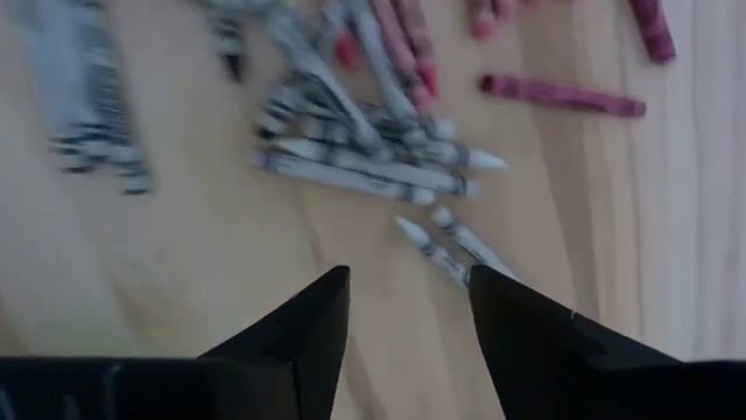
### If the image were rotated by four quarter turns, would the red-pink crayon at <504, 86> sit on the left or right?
Right.

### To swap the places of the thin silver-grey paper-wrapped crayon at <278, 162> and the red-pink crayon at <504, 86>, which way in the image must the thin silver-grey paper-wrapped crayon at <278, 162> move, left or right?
Right.

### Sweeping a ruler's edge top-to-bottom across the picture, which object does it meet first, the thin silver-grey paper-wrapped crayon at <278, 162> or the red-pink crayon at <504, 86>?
The red-pink crayon.

